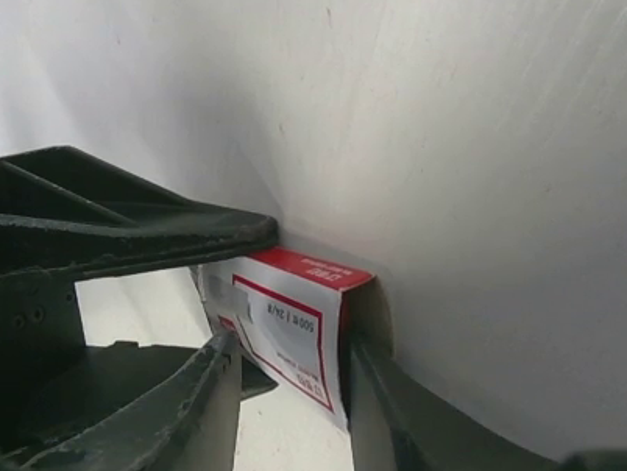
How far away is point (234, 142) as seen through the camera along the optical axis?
181 millimetres

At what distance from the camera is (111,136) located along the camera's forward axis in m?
0.282

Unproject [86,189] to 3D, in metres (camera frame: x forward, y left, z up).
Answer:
(0.184, 0.069, 0.014)

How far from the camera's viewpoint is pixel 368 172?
5.20 inches

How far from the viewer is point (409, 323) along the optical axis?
0.133m

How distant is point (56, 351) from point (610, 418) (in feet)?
0.552

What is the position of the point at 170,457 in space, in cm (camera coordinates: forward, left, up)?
(7.2, 1.7, -2.7)

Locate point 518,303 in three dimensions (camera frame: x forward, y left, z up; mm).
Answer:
(106, -36, -12)

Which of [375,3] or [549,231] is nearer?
[549,231]

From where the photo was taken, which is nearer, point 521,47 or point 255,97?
point 521,47

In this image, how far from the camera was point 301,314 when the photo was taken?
0.146m

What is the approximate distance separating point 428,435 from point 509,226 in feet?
0.134

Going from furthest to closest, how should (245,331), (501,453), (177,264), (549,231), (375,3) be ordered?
(245,331) → (177,264) → (375,3) → (549,231) → (501,453)

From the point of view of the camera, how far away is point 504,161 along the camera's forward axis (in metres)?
0.101

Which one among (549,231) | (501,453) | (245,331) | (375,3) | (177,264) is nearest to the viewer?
(501,453)

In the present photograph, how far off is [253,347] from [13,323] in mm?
75

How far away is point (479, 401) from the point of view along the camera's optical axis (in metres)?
0.120

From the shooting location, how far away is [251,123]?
169 mm

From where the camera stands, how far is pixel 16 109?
483 mm

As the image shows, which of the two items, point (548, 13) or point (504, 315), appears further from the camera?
point (504, 315)
